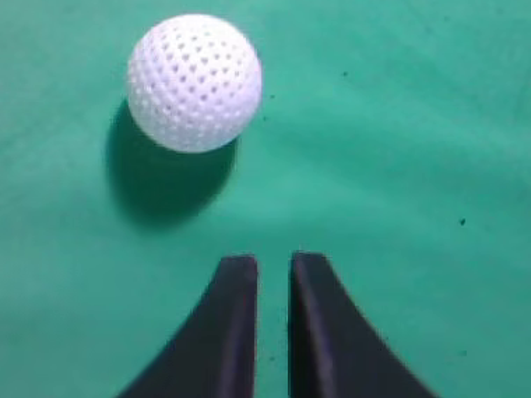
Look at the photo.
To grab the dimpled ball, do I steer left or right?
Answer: Left
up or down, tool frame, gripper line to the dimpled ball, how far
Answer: Up: 2.3 centimetres
